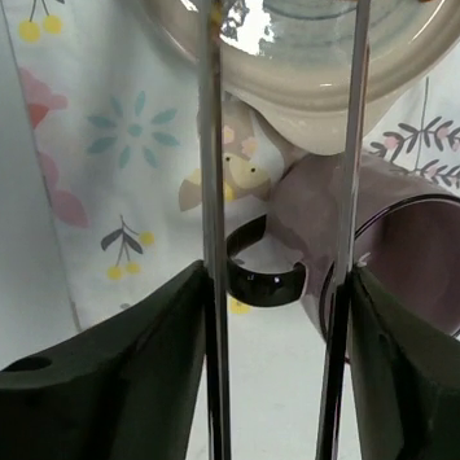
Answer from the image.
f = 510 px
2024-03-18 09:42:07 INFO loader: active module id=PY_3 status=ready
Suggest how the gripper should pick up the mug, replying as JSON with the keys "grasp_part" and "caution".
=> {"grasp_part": "handle", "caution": "grip gently and avoid knocking the nearby dish"}
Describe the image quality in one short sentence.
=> The image is somewhat soft and grainy, with muted lighting.
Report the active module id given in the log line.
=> PY_3
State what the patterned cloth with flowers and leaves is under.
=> The mug and the dish
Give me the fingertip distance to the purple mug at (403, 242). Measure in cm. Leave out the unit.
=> 14
